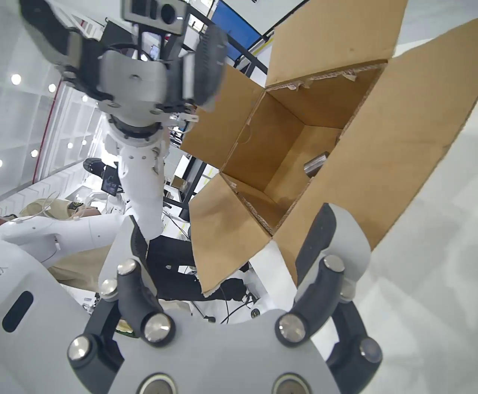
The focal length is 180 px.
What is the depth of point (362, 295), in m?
0.260
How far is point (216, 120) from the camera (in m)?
0.444
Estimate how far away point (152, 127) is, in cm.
22.5
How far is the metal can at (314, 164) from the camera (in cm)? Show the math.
Real size: about 6.2 cm
Edges: (305, 174), (327, 152)
Size in pixels = sqrt((327 - 305)^2 + (174 - 152)^2) = 31 px
Depth = focal length * real size / size in pixels = 180 * 6.2 / 31 = 36.0 cm
